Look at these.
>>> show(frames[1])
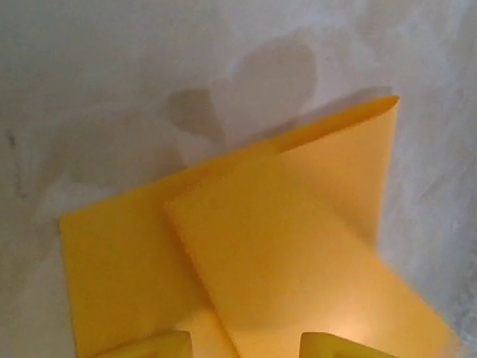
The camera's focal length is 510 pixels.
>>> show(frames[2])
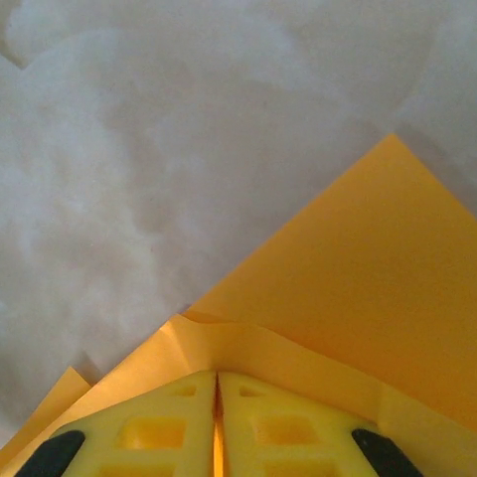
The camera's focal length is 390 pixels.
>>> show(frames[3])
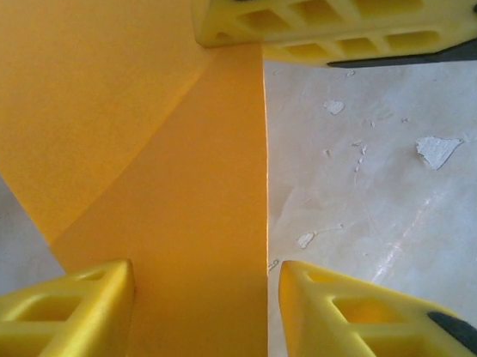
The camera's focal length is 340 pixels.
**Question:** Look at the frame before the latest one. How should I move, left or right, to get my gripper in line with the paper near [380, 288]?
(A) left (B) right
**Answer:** B

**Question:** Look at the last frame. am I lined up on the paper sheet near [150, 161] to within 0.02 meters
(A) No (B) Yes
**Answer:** A

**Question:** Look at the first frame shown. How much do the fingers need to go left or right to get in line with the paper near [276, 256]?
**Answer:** right 0.007 meters

